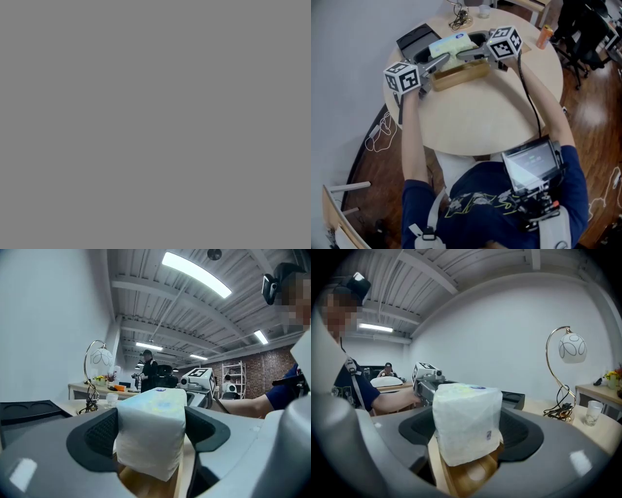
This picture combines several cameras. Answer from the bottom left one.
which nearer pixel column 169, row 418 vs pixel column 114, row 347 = pixel column 169, row 418
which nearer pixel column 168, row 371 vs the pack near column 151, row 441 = pack near column 151, row 441
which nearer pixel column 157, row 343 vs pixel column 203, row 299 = pixel column 203, row 299
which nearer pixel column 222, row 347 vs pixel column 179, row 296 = pixel column 179, row 296
